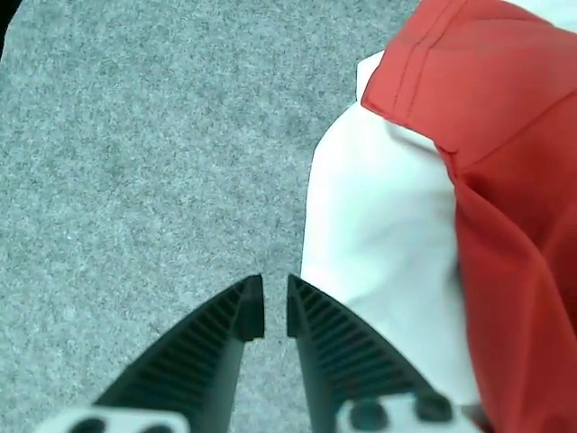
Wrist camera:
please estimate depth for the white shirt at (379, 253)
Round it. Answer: 6 inches
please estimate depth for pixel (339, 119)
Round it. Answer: 7 inches
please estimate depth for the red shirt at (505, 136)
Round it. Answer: 6 inches
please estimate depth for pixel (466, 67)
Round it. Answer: 6 inches
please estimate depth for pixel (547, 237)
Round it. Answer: 5 inches
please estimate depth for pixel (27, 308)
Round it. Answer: 10 inches
